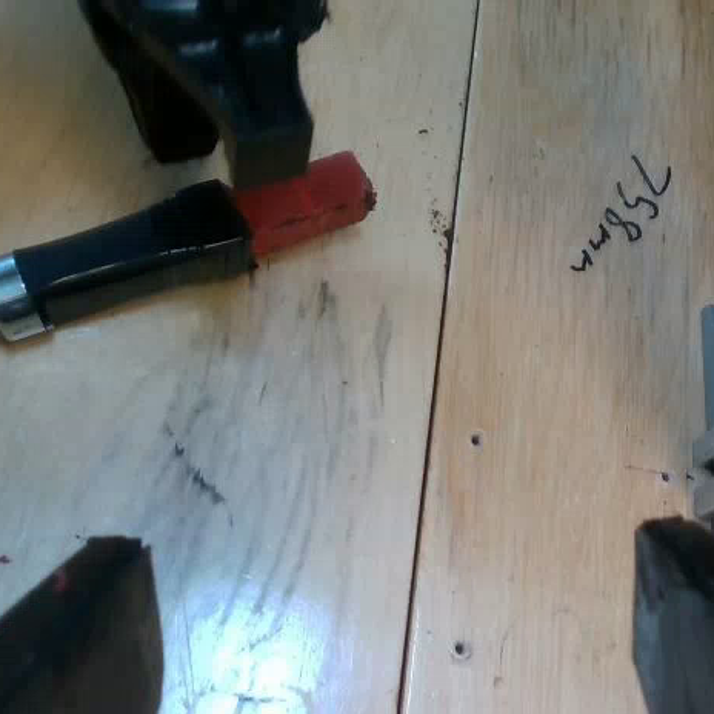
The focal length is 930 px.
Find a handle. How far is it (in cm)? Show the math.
Location: (191, 237)
Endpoints: (26, 293), (243, 220)
Size in pixels = sqrt((243 - 26)**2 + (293 - 220)**2) = 229 px
Physical size ~ 7.2 cm
Depth = focal length * physical size / size in pixels = 930 * 7.2 / 229 = 29.2 cm
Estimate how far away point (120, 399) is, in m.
0.30
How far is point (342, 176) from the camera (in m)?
0.32
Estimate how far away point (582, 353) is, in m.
0.34
